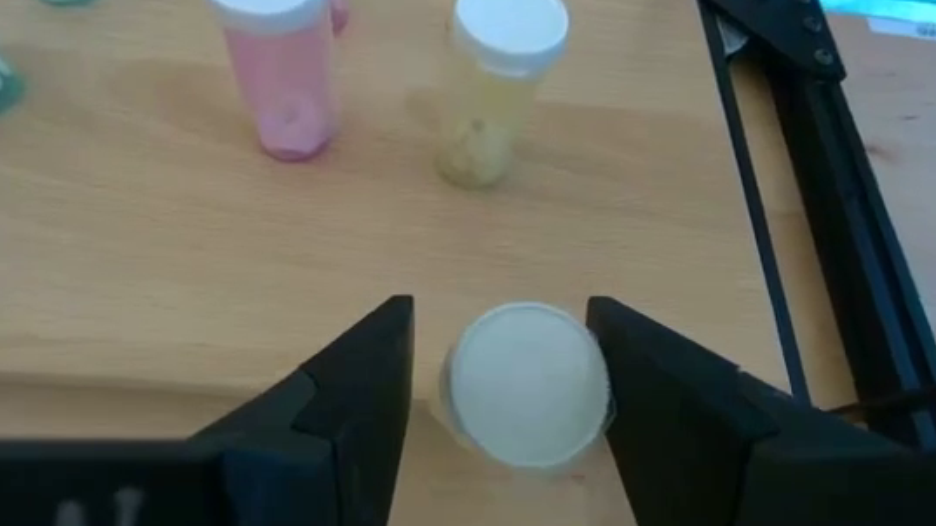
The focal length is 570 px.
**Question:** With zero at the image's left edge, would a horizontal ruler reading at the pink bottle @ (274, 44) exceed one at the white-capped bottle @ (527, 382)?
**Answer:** no

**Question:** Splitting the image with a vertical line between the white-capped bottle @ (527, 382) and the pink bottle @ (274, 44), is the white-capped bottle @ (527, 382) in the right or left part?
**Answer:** right

